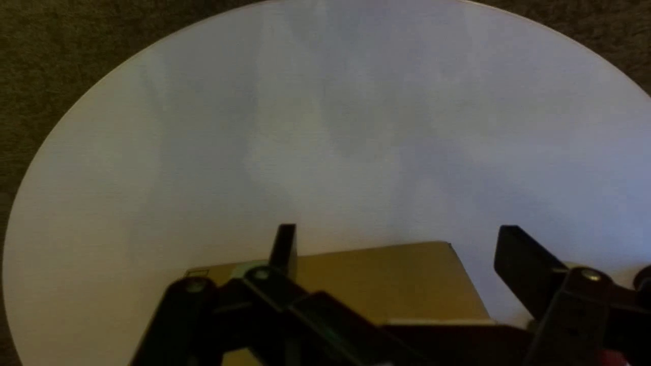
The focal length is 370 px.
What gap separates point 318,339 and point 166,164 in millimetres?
569

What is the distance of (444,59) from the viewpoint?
0.518 meters

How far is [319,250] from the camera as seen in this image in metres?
0.648

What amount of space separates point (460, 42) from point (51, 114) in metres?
1.425

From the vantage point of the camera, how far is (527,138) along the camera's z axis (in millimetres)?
561

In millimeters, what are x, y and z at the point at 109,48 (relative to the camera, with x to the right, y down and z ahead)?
(-722, -455, 1240)

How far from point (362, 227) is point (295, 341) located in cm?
54.1

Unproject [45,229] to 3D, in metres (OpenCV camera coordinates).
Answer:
(-0.485, 0.076, 0.643)

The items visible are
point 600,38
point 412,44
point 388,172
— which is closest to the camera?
point 412,44

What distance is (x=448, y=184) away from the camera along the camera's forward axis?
59.6cm

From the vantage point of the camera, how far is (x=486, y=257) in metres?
0.648

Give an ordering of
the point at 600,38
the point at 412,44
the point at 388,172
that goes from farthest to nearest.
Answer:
the point at 600,38
the point at 388,172
the point at 412,44

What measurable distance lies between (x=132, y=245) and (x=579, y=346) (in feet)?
2.293

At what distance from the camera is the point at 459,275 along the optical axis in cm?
54.2

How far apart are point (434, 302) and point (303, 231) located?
0.798 feet

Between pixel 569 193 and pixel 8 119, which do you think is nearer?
pixel 569 193

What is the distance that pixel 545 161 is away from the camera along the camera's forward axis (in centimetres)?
57.4

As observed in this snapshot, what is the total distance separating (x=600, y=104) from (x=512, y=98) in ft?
0.410

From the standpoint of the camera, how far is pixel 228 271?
64.5 centimetres

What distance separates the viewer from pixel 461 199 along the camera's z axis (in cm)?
60.6

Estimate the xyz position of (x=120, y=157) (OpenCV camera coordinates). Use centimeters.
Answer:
(-32.5, -4.3, 58.8)

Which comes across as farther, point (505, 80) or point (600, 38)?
point (600, 38)

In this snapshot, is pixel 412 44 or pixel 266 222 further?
pixel 266 222
